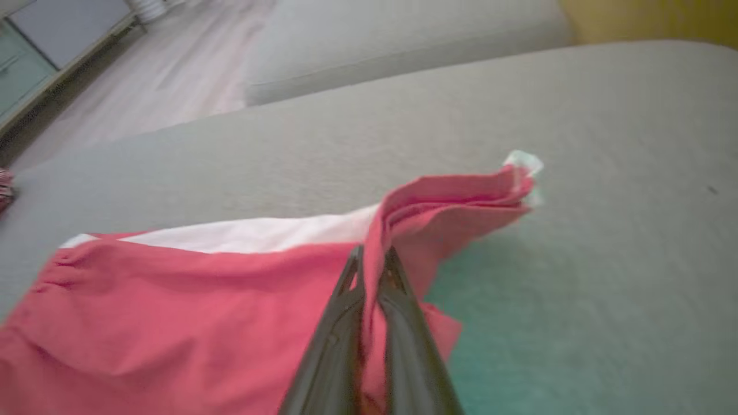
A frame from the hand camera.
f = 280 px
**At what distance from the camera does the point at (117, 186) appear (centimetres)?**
29.4

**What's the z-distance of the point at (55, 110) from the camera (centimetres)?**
174.5

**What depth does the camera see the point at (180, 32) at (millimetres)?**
2041

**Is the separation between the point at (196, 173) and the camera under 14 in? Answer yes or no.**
yes

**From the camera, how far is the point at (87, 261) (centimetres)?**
17.1

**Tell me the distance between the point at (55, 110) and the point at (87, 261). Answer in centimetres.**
259.0

